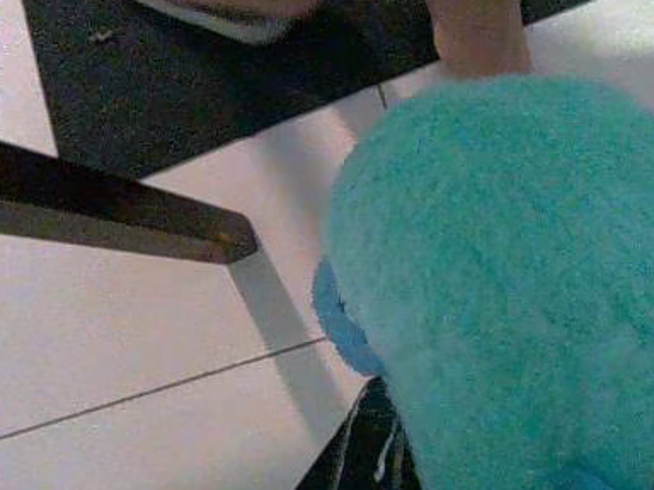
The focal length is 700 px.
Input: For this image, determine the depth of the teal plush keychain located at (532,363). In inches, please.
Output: 2.5 in
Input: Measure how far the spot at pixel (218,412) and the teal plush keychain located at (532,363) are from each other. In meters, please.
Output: 0.684 m
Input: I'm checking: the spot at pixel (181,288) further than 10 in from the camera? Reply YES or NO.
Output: YES
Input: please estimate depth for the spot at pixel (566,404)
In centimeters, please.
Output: 6.4 cm
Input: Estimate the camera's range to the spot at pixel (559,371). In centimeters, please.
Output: 6.5 cm
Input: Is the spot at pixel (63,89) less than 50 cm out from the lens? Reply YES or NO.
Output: NO
